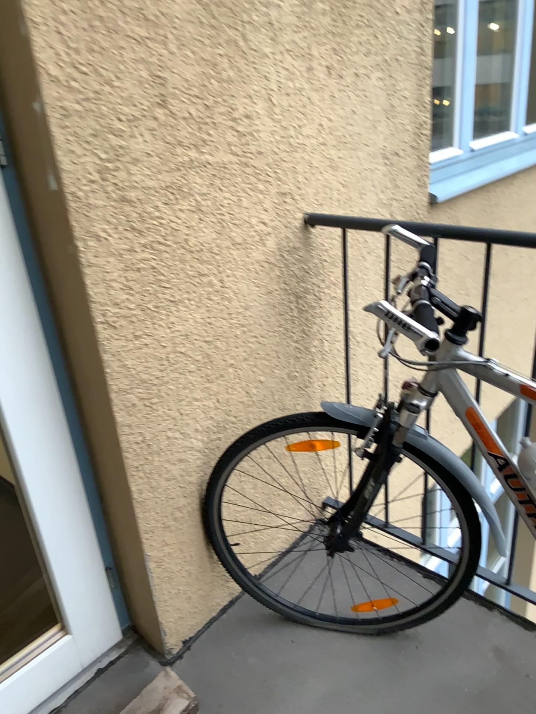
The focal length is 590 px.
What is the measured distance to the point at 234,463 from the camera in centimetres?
145

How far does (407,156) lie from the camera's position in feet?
6.35

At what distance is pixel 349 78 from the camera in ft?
5.34

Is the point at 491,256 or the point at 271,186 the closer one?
the point at 271,186

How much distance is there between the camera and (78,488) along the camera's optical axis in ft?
4.70

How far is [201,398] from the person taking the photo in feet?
4.85

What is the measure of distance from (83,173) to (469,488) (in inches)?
41.3

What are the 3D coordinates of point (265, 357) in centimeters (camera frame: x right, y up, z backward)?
(0, -2, -163)

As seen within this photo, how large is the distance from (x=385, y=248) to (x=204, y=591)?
3.68 ft

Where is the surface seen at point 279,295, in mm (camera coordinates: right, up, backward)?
(34, 146, -1609)

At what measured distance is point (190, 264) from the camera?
4.44 ft

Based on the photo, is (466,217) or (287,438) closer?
(287,438)

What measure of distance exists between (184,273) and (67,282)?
264 millimetres

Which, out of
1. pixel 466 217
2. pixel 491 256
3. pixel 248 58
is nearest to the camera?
pixel 248 58

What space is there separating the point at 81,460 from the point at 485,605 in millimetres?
1138

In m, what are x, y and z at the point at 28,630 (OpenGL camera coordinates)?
(-0.69, -0.81, -1.71)

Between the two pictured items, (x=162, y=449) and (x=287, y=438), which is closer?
(x=162, y=449)

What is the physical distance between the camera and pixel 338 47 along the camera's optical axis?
5.13 feet

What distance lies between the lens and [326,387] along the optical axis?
1855 mm

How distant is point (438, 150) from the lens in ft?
8.21

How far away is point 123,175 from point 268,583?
1219 mm

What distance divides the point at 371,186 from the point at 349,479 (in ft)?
3.24

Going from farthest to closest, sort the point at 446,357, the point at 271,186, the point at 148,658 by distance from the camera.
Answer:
the point at 148,658 > the point at 271,186 > the point at 446,357
